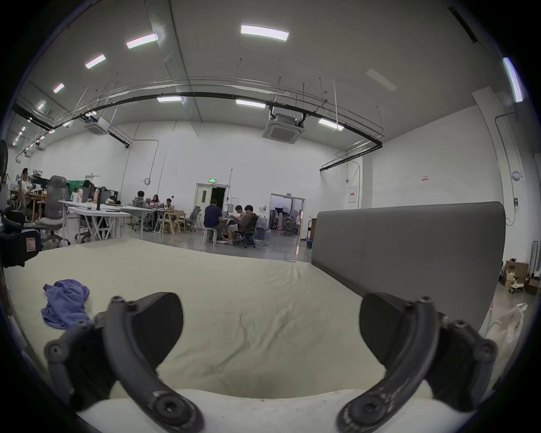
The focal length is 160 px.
Which lies at a shorter distance from the camera: the spot at x=195, y=314 or the spot at x=265, y=305? The spot at x=195, y=314.
What distance separates the spot at x=295, y=227 from the spot at x=252, y=216? (Unit: feet) Approx. 12.7 feet.
Distance of the spot at x=255, y=117 from the lens? (Unit: feet) Approx. 20.5 feet.
Find the distance between the spot at x=195, y=314 and the spot at x=255, y=117. (Unit: feet) Approx. 24.6 feet.
Who's closer to the camera, the spot at x=333, y=320 or the spot at x=204, y=98? The spot at x=333, y=320.
Distance of the spot at x=295, y=227 from the lens? (Unit: feet) Approx. 25.7 feet.
Checking: how far is the spot at x=252, y=216 from my camera right now? (Unit: feet) Approx. 14.5 feet.
